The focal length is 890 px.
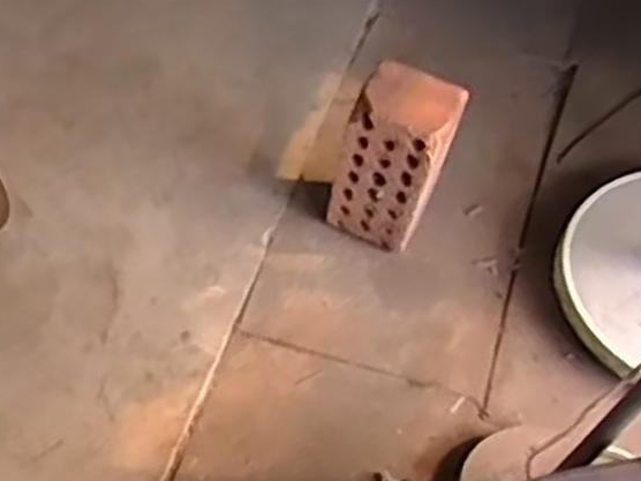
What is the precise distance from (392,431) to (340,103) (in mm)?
452

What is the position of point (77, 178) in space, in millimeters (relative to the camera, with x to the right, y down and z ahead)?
(-313, -80, 1132)

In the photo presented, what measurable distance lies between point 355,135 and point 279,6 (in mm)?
395

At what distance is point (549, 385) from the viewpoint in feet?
3.403

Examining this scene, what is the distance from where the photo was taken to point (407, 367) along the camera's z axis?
40.85 inches

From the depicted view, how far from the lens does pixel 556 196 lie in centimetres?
117.5

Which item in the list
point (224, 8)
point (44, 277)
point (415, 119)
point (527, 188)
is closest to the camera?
point (415, 119)

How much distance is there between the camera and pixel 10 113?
1.174m

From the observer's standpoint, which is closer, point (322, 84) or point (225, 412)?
point (225, 412)

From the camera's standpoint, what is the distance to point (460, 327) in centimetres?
106.8

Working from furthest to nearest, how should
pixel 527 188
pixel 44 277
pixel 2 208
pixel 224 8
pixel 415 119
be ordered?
pixel 224 8, pixel 527 188, pixel 44 277, pixel 415 119, pixel 2 208

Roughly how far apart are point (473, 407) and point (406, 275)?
0.583 feet

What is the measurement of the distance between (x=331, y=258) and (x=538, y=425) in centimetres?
30.8

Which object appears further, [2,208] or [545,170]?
[545,170]

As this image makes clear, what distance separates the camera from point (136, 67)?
1261 millimetres

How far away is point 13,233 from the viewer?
106.3cm

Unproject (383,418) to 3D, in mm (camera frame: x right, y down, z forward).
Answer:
(69, 199, 997)

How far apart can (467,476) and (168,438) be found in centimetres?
33.1

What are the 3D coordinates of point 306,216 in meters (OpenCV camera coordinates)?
(-0.020, -0.029, 1.125)

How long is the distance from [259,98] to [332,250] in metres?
0.263

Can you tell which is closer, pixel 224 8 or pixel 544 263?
pixel 544 263

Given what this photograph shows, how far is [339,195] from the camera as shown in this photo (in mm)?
1077

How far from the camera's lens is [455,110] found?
972mm
